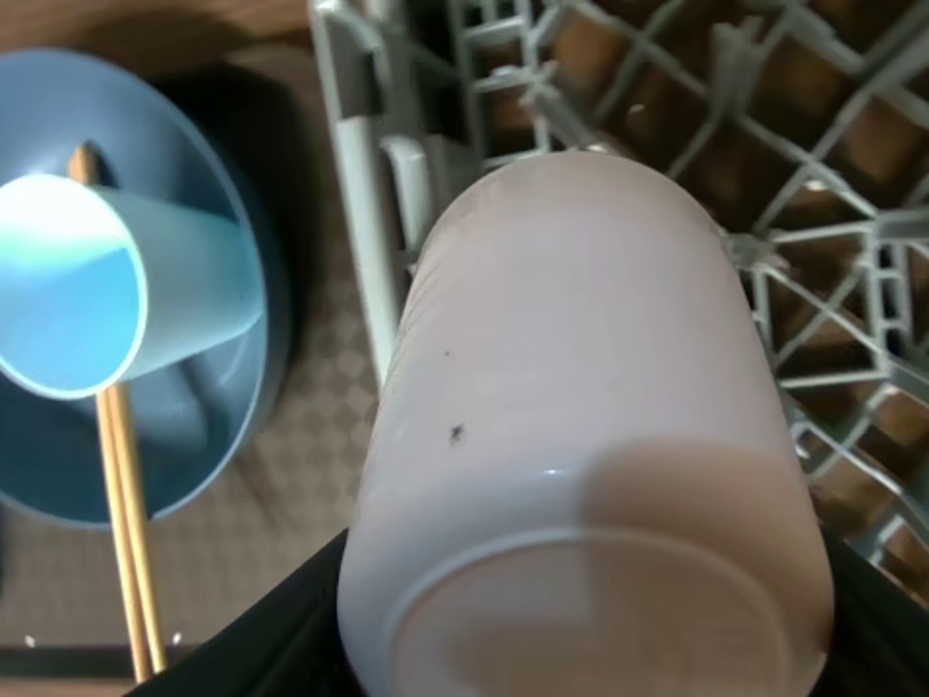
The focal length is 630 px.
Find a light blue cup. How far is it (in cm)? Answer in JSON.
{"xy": [111, 277], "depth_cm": 25.2}
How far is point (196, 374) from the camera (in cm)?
30.7
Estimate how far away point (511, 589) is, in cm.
6.3
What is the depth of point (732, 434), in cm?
6.9
